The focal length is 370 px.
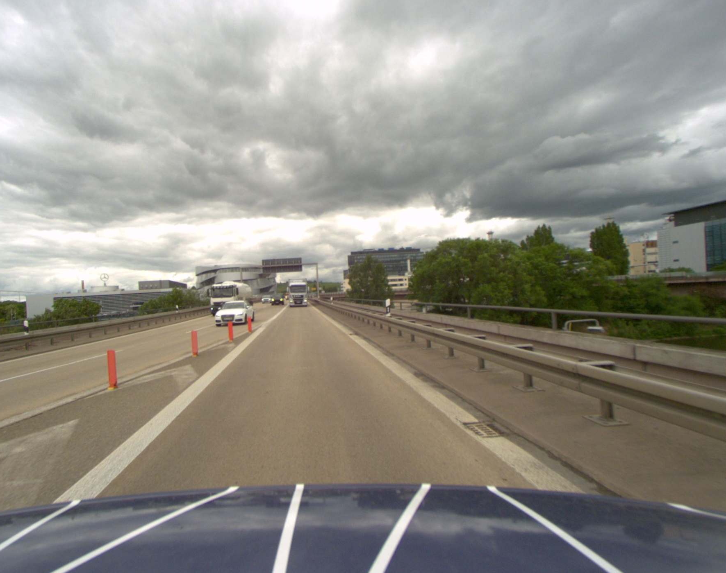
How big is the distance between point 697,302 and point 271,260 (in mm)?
87026

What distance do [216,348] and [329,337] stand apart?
4329 mm

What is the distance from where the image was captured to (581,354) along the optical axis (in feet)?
19.1

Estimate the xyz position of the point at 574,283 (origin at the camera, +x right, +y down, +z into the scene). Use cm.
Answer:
(4065, -37, 8208)

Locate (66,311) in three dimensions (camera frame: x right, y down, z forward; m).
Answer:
(-51.05, 4.17, 56.39)

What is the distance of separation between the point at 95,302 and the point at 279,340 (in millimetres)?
70407

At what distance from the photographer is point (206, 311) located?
124 feet

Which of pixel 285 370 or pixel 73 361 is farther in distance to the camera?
pixel 73 361

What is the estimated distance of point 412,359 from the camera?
9000 millimetres

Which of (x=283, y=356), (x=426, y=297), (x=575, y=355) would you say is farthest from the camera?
(x=426, y=297)

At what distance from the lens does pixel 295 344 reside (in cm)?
1199

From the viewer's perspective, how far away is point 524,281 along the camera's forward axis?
74.8 m

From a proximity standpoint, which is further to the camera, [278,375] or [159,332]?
[159,332]

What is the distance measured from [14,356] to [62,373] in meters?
6.23

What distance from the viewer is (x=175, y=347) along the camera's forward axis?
12.5 metres

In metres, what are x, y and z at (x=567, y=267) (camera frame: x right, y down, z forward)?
(41.44, -3.84, 86.48)

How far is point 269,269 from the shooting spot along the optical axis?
73290 mm

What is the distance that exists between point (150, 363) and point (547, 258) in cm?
8706

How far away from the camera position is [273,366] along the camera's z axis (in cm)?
862

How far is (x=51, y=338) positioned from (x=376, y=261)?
201 ft

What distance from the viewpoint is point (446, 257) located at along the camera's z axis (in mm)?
75069

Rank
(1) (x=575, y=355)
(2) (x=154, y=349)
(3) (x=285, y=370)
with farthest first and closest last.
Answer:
(2) (x=154, y=349)
(3) (x=285, y=370)
(1) (x=575, y=355)

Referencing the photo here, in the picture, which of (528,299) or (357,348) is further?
(528,299)
